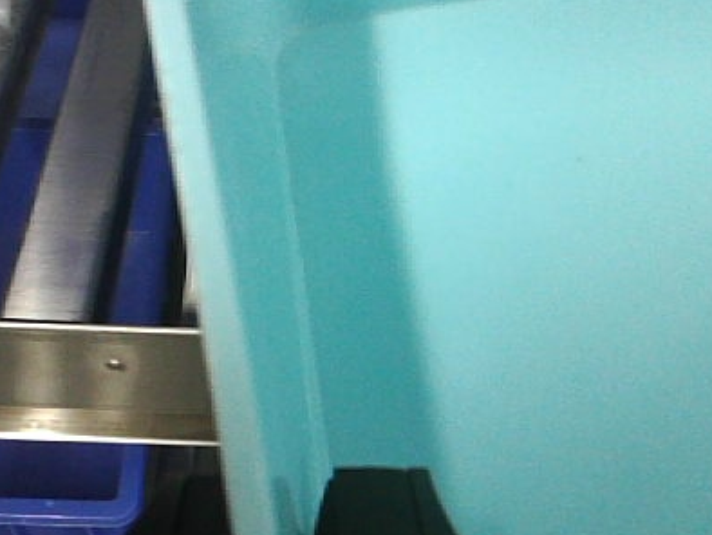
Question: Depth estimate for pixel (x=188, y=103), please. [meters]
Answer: 0.094 m

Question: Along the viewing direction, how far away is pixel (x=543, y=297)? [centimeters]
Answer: 18.4 cm

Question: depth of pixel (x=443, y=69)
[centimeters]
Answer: 19.5 cm

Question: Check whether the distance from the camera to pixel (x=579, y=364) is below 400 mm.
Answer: yes

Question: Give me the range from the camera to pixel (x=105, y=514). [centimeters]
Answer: 66.7 cm

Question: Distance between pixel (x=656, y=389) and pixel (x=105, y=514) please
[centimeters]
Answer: 57.1 cm

